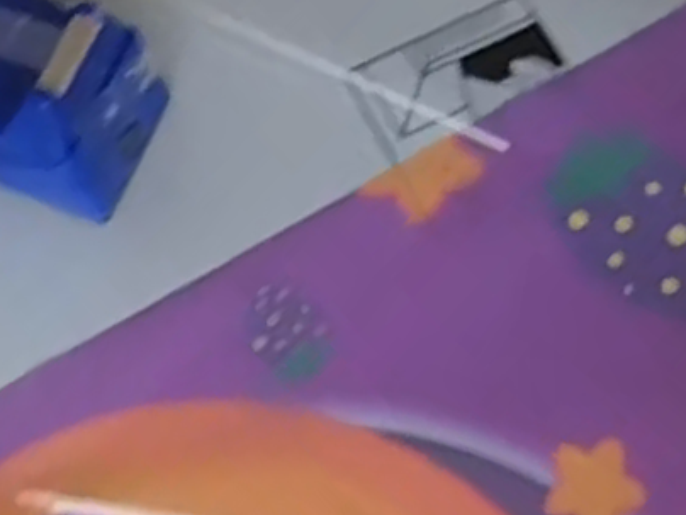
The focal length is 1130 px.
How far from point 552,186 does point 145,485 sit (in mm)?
212

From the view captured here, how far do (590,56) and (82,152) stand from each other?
0.234 m

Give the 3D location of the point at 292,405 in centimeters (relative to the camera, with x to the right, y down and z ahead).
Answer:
(-2.1, 6.0, 46.7)

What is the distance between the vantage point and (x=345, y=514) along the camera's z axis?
1.494 feet

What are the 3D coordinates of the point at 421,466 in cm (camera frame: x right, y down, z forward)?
(3.1, 8.2, 45.9)

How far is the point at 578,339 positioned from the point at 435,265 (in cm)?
6.6

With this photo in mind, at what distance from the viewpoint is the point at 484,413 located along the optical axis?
0.465 meters

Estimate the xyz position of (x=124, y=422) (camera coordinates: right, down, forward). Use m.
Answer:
(-0.089, 0.066, 0.463)

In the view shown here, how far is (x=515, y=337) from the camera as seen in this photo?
476 millimetres

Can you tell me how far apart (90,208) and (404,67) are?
155 mm

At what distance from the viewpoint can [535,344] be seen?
474mm

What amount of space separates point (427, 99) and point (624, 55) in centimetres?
9.1

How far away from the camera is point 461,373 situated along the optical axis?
1.544 ft

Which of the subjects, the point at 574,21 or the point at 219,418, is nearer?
the point at 219,418

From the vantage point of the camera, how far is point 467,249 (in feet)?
1.600

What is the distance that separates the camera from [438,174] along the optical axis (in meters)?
0.496

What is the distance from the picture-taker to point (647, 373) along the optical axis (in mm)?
470

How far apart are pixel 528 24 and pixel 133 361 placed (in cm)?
23.4

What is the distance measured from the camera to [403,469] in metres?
0.459
